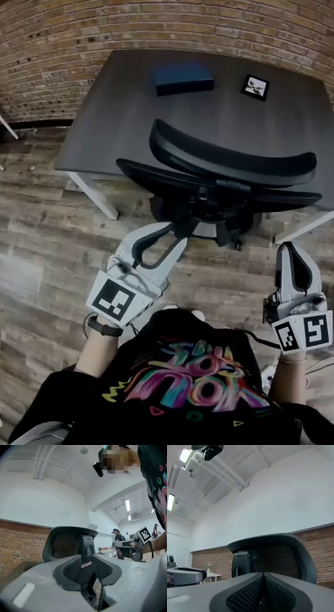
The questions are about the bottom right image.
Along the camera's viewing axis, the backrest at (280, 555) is 20.9 cm out.
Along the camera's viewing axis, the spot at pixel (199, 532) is 333.6 cm out.
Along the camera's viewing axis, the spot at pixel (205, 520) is 320.5 cm out.
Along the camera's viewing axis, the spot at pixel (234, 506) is 205.1 cm out.
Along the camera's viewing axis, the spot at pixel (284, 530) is 105.1 cm out.
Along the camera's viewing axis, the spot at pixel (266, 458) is 153.7 cm out.
